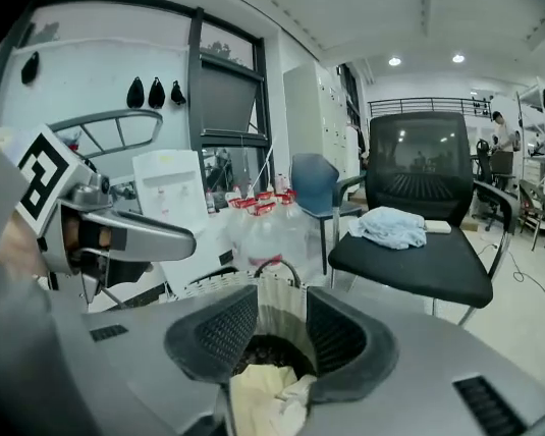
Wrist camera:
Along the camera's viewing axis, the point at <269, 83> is 1.51 m out.
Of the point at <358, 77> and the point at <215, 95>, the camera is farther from the point at <358, 77>.
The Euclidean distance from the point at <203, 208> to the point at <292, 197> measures 0.58 m.
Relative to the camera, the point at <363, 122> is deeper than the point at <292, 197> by 4.14 m.
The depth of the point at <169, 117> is 1.01 m.
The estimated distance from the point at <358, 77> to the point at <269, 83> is 6.21 m.
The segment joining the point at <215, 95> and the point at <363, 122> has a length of 6.48 m.
